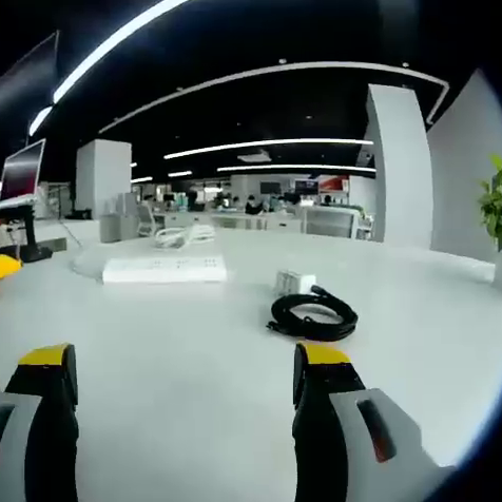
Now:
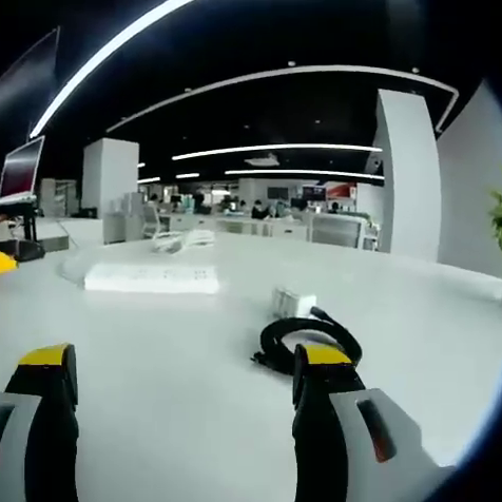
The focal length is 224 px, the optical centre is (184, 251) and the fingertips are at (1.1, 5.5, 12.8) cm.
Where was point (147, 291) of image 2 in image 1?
[162, 280]
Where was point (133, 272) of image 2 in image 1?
[148, 263]
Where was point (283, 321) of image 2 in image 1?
[288, 297]
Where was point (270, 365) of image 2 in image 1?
[283, 331]
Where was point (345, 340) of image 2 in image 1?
[343, 311]
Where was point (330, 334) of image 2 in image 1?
[330, 307]
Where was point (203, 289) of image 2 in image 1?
[213, 276]
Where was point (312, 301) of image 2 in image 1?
[312, 280]
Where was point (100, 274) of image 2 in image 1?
[115, 267]
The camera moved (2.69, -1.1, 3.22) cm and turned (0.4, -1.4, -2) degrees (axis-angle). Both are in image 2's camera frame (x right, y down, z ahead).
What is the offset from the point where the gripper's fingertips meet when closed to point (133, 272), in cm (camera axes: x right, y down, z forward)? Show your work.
Same point in image 1: (148, 263)
Lens distortion: small
Without the rotation = (148, 263) rotated by (-0.4, 1.4, 2) degrees = (153, 263)
Shift in x = 153 - 133 = 20 px
Pixels from centre = 153 - 184 = -31 px
Depth = (focal length * move right - pixels from centre * move ahead) / shift = (224 * 2.69 - (-31) * 3.22) / 20 = (602.56 - (-99.82)) / 20 = 702.38 / 20 = 35.1 cm
Right of the camera: about -8.2 cm
Down from the camera: about 3.4 cm
From the fingertips = (right, down, depth) - fingertips = (-8.2, 3.4, 35.1) - (1.1, 5.5, 12.8) = (-9.3, -2.1, 22.3) cm
Between the fingers? no
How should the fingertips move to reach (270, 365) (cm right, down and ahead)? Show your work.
Same point in image 1: (283, 331)
Lens distortion: too large to triangulate
Depth by eye: about 15.5 cm
Right of the camera: about 7.0 cm
Down from the camera: about 9.3 cm
From the fingertips = (right, down, depth) - fingertips = (7.0, 9.3, 15.5) - (1.1, 5.5, 12.8) = (5.9, 3.8, 2.7) cm
Between the fingers? no
